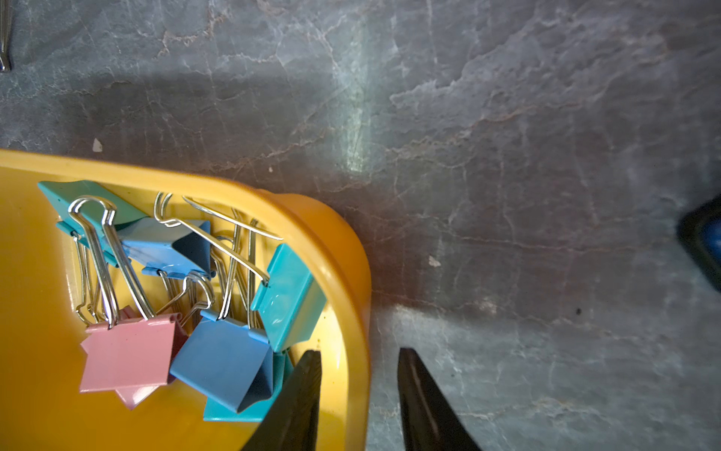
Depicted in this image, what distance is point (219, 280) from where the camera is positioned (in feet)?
0.489

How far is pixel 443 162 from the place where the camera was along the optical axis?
0.375 feet

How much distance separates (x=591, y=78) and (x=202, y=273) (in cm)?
19.9

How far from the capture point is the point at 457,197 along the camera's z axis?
11.5 cm

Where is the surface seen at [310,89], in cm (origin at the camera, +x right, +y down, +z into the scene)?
(-2.2, -6.1, 12.4)

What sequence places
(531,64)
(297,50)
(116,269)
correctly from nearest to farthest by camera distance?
(531,64)
(297,50)
(116,269)

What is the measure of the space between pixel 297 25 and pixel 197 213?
108 mm

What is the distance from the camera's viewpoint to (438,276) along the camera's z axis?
12.4cm

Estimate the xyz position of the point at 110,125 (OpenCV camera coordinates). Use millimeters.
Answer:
(-156, -57, 160)

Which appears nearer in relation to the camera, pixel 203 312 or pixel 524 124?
pixel 524 124

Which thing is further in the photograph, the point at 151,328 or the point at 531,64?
the point at 151,328

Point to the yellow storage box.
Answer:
[351, 273]

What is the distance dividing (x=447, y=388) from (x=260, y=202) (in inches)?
5.15

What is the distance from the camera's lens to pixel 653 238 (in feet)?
0.326

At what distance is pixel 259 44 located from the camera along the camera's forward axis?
127mm

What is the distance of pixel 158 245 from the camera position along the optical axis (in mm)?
128

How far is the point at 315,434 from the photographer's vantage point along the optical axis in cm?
9.0

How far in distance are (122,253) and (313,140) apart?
0.117 m
